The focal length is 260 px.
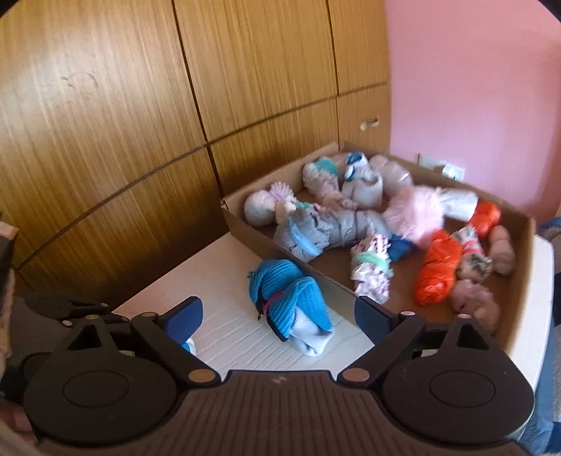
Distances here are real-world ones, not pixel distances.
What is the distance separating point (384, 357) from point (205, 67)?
37.8 centimetres

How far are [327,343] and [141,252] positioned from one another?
290 millimetres

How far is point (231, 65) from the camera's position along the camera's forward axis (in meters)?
0.319

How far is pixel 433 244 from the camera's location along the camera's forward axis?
209 mm

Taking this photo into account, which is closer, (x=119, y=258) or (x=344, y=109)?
(x=119, y=258)

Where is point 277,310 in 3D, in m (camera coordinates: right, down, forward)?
(-0.001, 0.050, 0.184)

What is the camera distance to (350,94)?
1.770 feet

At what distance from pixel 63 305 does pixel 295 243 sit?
198 mm

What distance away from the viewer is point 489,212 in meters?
0.222

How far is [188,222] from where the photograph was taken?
0.390 meters

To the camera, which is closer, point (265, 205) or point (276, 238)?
point (276, 238)

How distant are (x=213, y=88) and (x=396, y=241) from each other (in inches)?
12.18

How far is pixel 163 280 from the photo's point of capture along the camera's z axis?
0.277 meters

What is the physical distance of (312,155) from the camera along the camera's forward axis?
13.98 inches

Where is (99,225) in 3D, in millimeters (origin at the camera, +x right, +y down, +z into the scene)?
(-233, -20, 284)

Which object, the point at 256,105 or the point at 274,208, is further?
the point at 256,105

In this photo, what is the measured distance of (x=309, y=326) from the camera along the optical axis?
0.189 m

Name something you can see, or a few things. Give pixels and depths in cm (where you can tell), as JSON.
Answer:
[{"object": "table", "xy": [224, 333], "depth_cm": 21.8}, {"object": "cardboard box", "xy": [518, 280]}, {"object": "wardrobe", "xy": [140, 122], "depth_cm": 27.1}]
